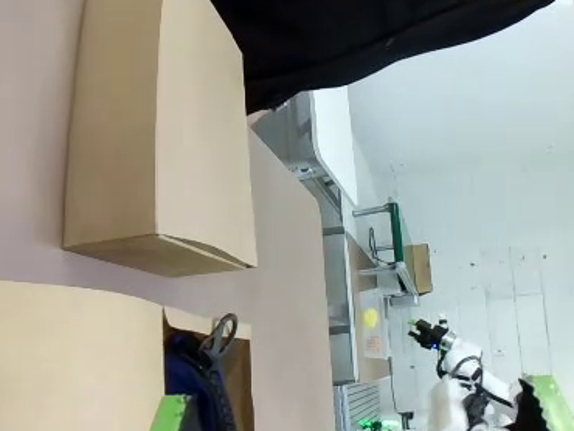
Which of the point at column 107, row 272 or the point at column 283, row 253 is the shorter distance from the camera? The point at column 107, row 272
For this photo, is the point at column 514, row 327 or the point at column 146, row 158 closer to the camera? The point at column 146, row 158
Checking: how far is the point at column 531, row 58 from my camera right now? 9.0 ft
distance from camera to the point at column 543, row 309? 11.1 ft
